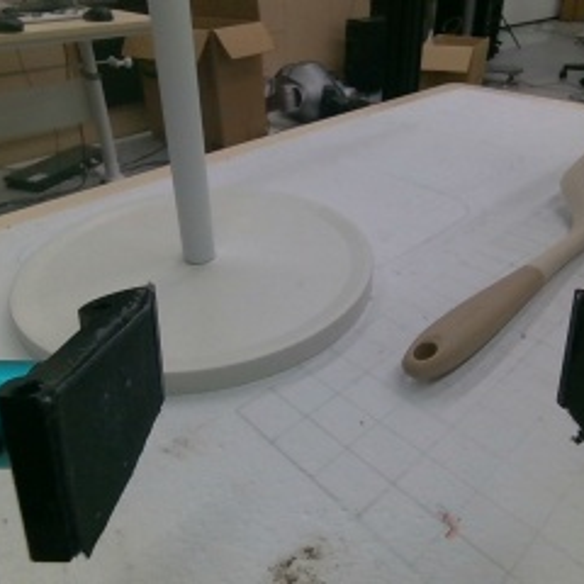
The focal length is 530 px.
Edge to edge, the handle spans 2 cm.
